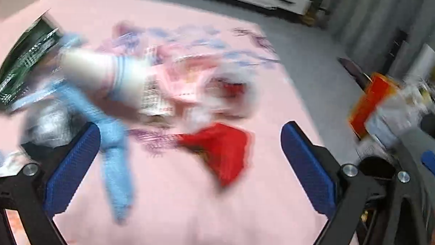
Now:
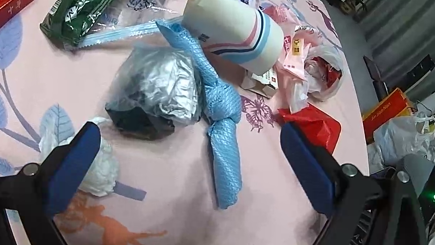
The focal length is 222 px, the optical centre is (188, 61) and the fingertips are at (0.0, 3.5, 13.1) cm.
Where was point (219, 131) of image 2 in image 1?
[107, 157]
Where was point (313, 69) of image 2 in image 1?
[218, 89]
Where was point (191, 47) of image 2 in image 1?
[71, 96]
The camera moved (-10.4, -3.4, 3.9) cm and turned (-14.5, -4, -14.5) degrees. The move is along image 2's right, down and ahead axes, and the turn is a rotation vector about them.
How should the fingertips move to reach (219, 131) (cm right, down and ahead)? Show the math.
In image 1: (107, 157)
Lens distortion: too large to triangulate
Estimated depth: about 17.5 cm
Right of the camera: about 2.5 cm
Down from the camera: about 5.7 cm
From the fingertips = (right, down, depth) - fingertips = (2.5, 5.7, 17.5) - (0.0, 3.5, 13.1) = (2.5, 2.2, 4.4) cm
Between the fingers? no
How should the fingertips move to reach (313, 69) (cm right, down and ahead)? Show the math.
In image 1: (218, 89)
Lens distortion: too large to triangulate
Estimated depth: about 24.8 cm
Right of the camera: about 15.7 cm
Down from the camera: about 0.9 cm
From the fingertips = (right, down, depth) - fingertips = (15.7, 0.9, 24.8) - (0.0, 3.5, 13.1) = (15.7, -2.6, 11.7) cm
Between the fingers? no
